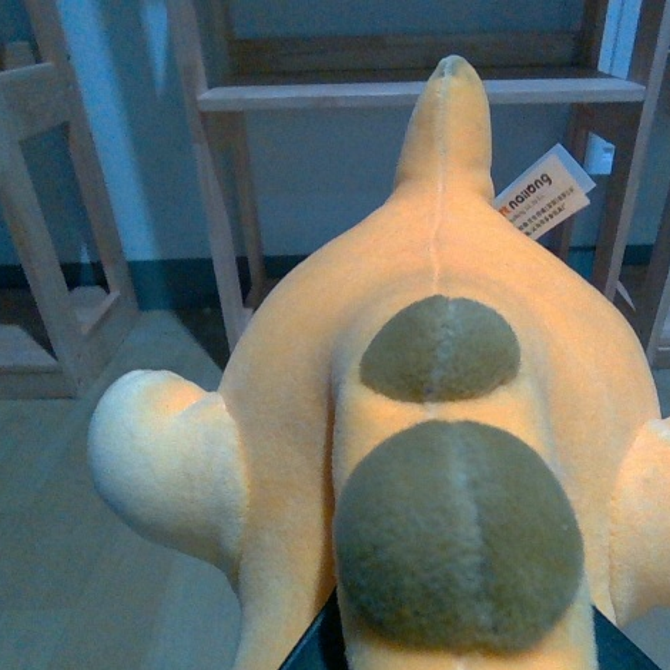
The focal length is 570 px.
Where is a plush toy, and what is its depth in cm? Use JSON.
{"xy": [432, 435], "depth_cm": 6.7}
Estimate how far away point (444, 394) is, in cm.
6.9
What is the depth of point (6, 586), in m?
0.713
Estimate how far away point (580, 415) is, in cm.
11.8
